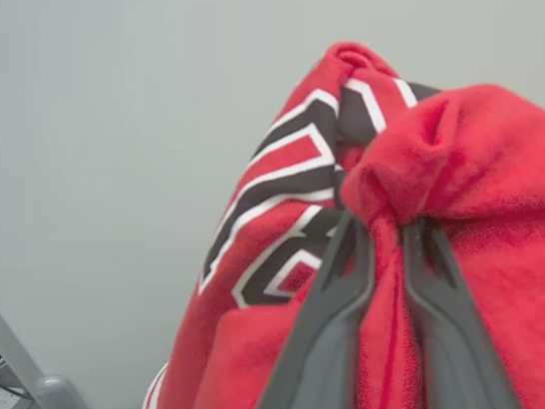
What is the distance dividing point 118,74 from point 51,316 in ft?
1.012

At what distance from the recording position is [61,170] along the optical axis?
53.2 centimetres

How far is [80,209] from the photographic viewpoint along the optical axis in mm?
558

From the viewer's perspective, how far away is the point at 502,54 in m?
0.518

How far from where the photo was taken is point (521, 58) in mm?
522

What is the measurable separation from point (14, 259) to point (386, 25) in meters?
0.469

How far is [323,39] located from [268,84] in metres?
0.073

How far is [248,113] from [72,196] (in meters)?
0.201

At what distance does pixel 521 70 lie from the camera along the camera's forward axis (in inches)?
20.87

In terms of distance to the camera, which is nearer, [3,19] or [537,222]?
[537,222]

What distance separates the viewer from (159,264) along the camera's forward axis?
0.605m

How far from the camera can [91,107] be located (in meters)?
0.503

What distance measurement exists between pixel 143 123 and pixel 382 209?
0.456 m

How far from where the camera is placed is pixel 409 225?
0.091m

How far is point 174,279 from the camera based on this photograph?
2.028ft

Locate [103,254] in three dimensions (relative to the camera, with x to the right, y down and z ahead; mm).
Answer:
(-186, 55, 590)

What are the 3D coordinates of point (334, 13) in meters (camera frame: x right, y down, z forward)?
(0.061, -0.192, 0.479)

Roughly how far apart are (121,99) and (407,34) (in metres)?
0.296

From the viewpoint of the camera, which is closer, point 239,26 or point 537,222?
point 537,222

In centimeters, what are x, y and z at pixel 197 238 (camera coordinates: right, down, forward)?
(-8.4, 3.9, 59.3)

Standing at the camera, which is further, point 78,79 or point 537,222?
point 78,79
